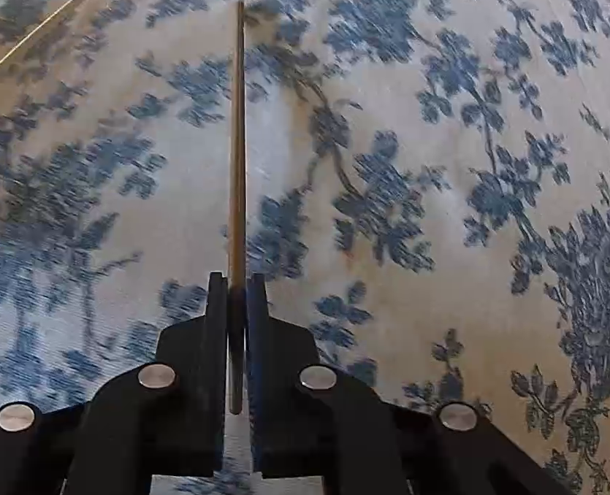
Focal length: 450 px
the darker chopstick at pixel [237, 139] camera distance: 6 inches
point [454, 156]/point [107, 368] closer to camera: point [107, 368]
farther one between point [565, 14] and point [462, 220]: point [565, 14]
point [47, 225] distance from lens: 6 inches
